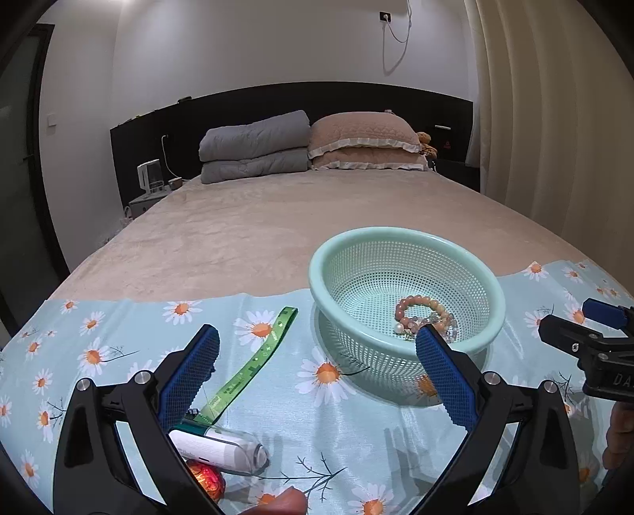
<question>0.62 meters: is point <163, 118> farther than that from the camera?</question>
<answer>yes</answer>
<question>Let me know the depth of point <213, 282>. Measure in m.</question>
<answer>0.35</answer>
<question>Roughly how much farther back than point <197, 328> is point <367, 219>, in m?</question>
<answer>0.29</answer>
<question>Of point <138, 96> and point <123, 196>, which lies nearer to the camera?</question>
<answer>point <138, 96></answer>
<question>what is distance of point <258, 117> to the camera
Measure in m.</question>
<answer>1.43</answer>
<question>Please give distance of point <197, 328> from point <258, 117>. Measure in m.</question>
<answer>1.58</answer>
